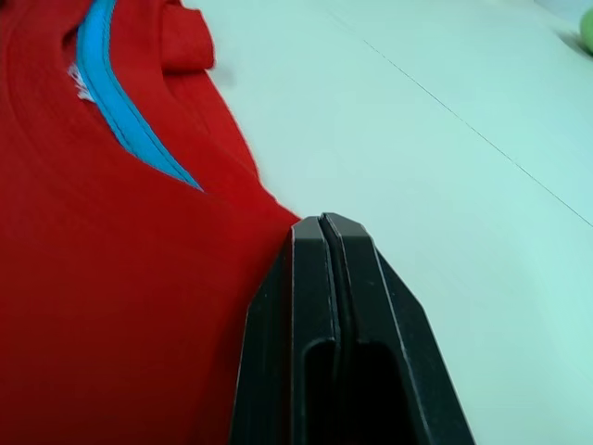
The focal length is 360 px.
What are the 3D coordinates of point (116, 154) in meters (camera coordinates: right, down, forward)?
(-0.054, -0.019, 0.106)

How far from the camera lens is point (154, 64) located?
0.141 meters

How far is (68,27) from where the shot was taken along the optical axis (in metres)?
0.138

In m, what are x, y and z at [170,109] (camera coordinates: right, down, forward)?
(-0.044, -0.038, 0.125)

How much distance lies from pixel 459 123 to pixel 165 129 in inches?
6.79

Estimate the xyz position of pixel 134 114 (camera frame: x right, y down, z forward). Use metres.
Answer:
(-0.054, -0.035, 0.119)

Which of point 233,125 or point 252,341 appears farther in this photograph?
point 233,125

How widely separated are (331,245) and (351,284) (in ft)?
0.042

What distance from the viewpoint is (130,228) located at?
0.092 metres

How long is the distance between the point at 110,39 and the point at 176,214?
0.093 meters

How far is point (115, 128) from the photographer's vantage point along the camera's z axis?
0.113 metres

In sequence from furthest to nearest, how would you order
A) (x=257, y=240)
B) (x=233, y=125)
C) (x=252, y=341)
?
(x=233, y=125)
(x=257, y=240)
(x=252, y=341)

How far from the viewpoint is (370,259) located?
0.069 meters

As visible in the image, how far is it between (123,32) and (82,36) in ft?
0.050

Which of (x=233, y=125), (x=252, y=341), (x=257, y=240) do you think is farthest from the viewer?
(x=233, y=125)

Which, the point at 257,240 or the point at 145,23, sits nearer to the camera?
the point at 257,240

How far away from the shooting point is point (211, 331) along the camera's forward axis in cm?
7.5

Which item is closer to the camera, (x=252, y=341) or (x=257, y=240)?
(x=252, y=341)

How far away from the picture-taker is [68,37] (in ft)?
0.451

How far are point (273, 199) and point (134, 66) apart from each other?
8.1cm

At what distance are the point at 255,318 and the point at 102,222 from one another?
0.054 meters

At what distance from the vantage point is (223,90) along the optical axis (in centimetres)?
16.4

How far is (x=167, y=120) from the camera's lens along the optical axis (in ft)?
0.395
